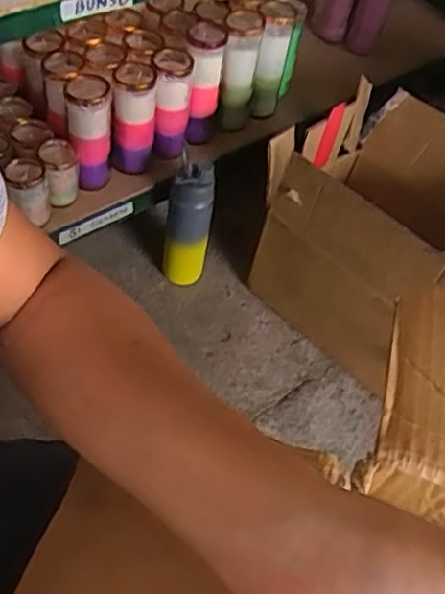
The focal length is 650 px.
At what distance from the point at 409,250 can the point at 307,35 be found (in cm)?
84.3

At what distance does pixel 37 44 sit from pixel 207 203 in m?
0.42

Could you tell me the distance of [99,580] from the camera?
12.95 inches

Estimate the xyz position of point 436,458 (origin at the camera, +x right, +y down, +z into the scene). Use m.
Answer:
(0.106, 0.080, 0.338)

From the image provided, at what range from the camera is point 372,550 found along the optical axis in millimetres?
204

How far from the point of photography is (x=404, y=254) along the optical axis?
981 millimetres

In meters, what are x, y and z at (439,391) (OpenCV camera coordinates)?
(0.120, 0.052, 0.376)

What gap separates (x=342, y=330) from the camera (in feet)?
3.86

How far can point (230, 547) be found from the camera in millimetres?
236

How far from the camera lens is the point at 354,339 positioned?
1.17 metres

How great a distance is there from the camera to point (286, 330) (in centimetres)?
125.8

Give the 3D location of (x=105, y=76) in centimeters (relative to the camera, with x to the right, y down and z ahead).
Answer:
(-19.5, -36.6, 106.2)

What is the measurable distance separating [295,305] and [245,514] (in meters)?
1.00

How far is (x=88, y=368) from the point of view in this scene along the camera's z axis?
0.31 metres

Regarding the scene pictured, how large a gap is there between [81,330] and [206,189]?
815mm

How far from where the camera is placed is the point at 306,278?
1168 millimetres
